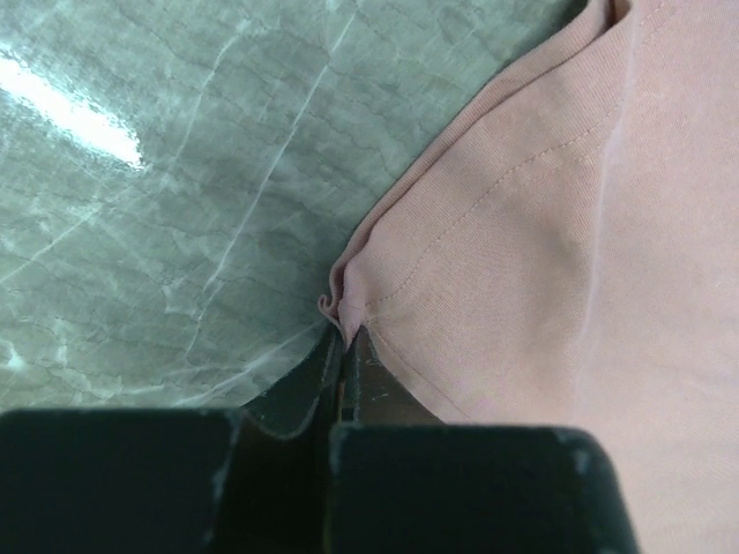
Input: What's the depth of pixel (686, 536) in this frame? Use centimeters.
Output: 30.3 cm, roughly.
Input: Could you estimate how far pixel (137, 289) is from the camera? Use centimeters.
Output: 12.7 cm or so.
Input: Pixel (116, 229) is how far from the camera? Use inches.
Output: 4.7 in.
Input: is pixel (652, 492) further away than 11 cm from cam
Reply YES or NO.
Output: YES.
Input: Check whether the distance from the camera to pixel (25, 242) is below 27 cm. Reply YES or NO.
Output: YES.
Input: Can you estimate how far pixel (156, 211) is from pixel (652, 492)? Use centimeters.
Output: Looks like 30.9 cm.
